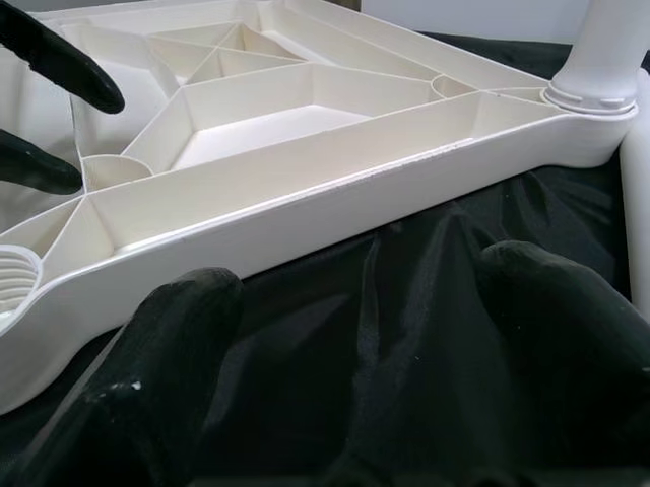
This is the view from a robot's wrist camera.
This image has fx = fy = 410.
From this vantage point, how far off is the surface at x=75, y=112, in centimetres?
22.8 centimetres, roughly.
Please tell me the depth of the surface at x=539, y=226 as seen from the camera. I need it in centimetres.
Close to 19.0 centimetres.
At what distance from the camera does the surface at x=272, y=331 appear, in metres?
Estimated at 0.139 metres.
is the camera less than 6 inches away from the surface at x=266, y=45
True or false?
False
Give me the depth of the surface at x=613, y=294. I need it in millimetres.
69 millimetres, roughly.
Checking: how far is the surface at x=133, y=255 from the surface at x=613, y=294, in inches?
The distance is about 4.6 inches.
